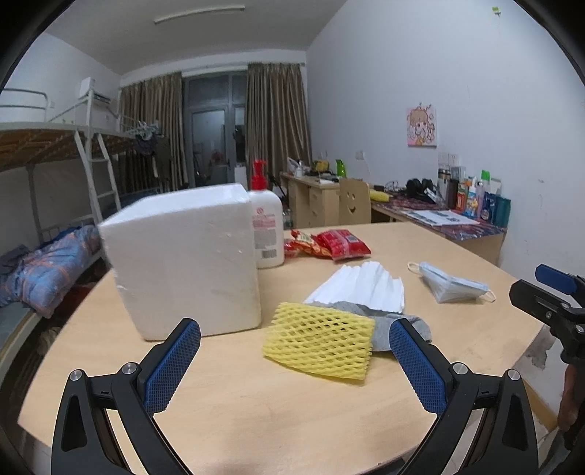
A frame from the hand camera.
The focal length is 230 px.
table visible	yes
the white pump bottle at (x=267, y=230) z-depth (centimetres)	39.8
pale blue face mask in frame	yes
